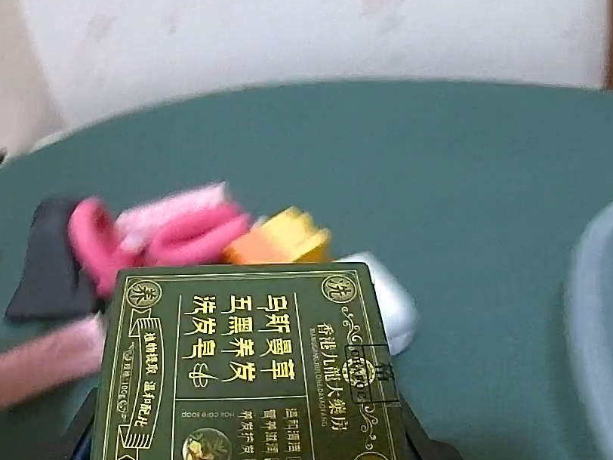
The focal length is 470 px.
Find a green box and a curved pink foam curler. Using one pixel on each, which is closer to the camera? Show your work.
Green box: pixel (248, 415), depth ≈ 9.0 cm
Curved pink foam curler: pixel (93, 237), depth ≈ 24.1 cm
Compare the depths: 9.0 < 24.1
Closer to the camera: green box
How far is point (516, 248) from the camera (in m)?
0.21
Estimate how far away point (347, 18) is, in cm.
50.7
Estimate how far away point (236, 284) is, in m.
0.11
